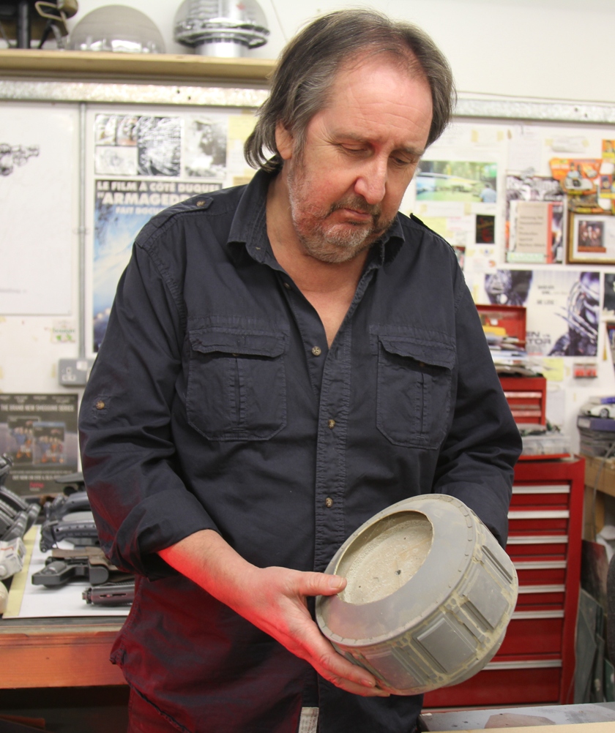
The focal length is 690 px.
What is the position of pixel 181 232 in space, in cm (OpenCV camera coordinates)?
(-21, -22, 115)

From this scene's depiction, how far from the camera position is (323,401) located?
109 centimetres

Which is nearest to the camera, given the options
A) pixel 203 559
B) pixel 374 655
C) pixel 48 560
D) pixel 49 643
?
pixel 374 655

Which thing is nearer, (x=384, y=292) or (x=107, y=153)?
(x=384, y=292)

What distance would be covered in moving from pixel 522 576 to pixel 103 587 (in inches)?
51.9

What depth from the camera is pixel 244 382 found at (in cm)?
108

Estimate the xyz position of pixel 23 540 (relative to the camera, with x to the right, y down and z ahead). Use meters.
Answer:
(-0.82, 0.50, 1.99)

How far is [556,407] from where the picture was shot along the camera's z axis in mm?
2709

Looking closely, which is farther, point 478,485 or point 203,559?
point 478,485

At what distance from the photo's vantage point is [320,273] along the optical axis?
3.87 ft

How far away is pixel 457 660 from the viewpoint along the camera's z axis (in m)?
0.76

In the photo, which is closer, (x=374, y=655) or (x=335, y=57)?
(x=374, y=655)

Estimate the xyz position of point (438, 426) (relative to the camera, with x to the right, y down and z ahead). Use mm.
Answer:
(222, 102, 1164)

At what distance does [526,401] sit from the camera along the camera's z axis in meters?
2.28

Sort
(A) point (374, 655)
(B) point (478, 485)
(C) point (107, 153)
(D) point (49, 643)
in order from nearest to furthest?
1. (A) point (374, 655)
2. (B) point (478, 485)
3. (D) point (49, 643)
4. (C) point (107, 153)

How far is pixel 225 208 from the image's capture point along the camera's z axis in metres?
1.21

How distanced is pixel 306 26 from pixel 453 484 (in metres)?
0.81

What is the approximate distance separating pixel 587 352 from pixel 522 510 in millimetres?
833

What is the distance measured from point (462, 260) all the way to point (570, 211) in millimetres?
472

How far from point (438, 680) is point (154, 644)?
0.55 m

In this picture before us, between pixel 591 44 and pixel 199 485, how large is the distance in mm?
2444

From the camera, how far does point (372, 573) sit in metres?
0.88

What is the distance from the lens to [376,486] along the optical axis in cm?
113
